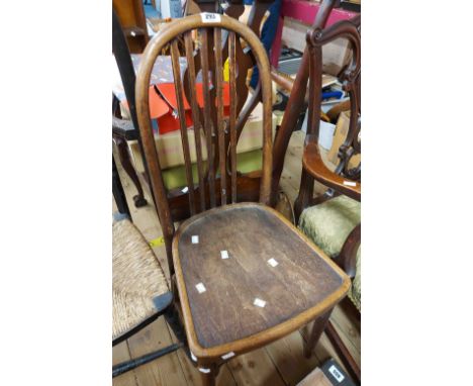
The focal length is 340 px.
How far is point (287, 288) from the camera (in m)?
0.738
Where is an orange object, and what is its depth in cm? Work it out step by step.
Position in the image: (172, 102)
Opposite edges: (158, 119), (228, 93)
Span in the image = √((228 - 158)² + (119 - 93)²) = 75 px
Actual span ≈ 22.8 cm
Distance = focal length · actual span / span in the image = 340 · 22.8 / 75 = 103.4 cm
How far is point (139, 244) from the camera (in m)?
0.850
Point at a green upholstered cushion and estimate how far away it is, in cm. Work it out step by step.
Position in the image: (335, 231)
Opposite edges: (323, 202), (360, 310)
Span in the image = √((360 - 323)² + (310 - 202)²) = 114 px
Actual span ≈ 31.8 cm
Distance = focal length · actual span / span in the image = 340 · 31.8 / 114 = 94.8 cm
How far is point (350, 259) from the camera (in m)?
0.840
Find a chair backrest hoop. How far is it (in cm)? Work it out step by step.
Position in the image: (144, 102)
Opposite edges: (168, 246), (214, 15)
Span in the image = √((214 - 168)² + (246 - 15)²) = 236 px
Actual span ≈ 50.1 cm
Distance = focal length · actual span / span in the image = 340 · 50.1 / 236 = 72.2 cm
